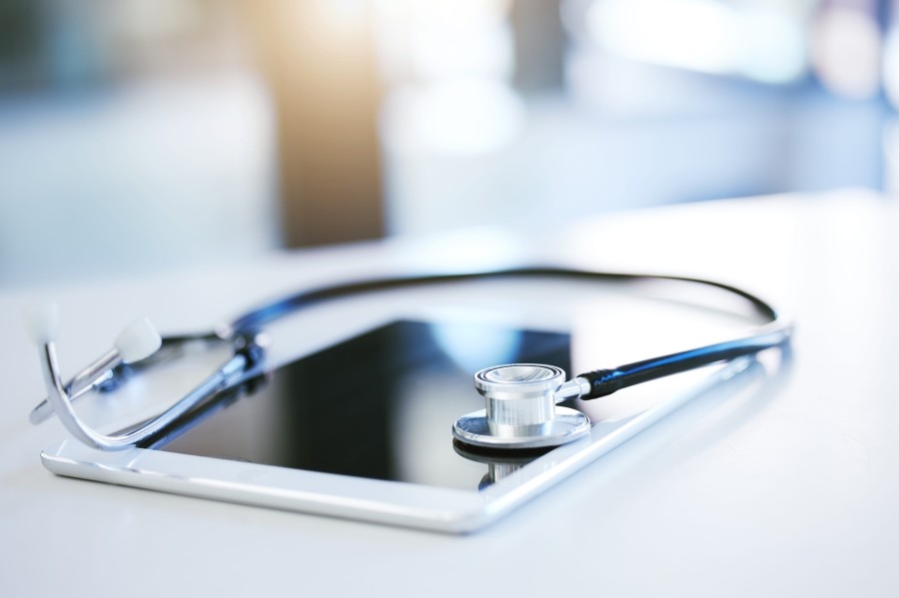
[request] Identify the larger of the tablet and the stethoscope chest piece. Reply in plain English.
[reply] The bigger one is the tablet.
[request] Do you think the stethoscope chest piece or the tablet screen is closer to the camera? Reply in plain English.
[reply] I'd say the stethoscope chest piece.
